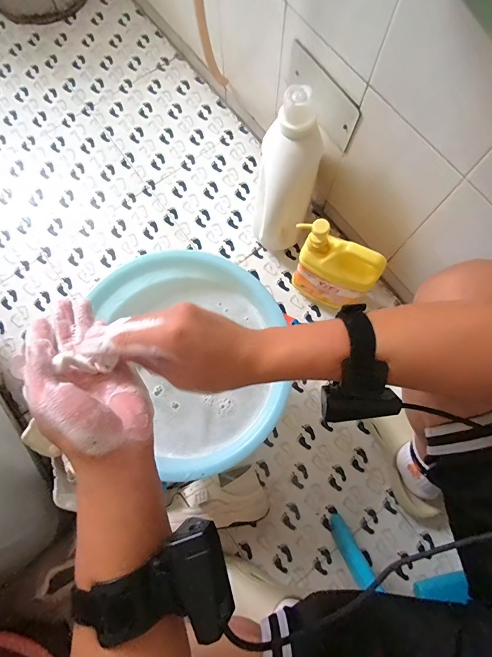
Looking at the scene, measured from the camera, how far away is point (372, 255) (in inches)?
23.84

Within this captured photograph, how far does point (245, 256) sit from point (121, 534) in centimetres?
69.6

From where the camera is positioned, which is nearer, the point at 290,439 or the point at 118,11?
the point at 290,439

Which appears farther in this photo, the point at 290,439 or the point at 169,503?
the point at 290,439

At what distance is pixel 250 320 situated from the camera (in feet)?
1.96

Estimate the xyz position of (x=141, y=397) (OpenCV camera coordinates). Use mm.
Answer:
(-88, 59, 302)

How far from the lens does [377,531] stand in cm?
72.1

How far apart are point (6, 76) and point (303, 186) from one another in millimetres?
918

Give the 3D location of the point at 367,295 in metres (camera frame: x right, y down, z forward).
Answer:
(0.287, -0.077, 0.838)

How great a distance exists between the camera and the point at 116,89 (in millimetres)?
965

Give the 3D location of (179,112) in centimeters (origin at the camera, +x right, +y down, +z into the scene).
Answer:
(-17.8, -57.8, 95.2)

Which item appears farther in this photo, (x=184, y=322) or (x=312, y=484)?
(x=312, y=484)

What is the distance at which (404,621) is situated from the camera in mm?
398

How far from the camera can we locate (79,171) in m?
0.91

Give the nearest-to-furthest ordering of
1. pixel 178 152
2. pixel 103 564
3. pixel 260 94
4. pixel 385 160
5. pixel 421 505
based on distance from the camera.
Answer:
1. pixel 103 564
2. pixel 385 160
3. pixel 421 505
4. pixel 260 94
5. pixel 178 152

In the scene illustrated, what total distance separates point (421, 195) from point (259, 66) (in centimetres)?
42.6

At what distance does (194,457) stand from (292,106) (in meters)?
0.55

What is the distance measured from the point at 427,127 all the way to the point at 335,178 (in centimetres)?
25.0

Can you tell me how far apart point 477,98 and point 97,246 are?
78.2 centimetres

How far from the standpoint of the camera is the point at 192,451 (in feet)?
1.83

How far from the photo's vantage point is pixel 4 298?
2.795ft

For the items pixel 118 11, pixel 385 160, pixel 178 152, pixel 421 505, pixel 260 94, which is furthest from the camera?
pixel 118 11

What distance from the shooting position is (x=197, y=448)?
1.848 feet
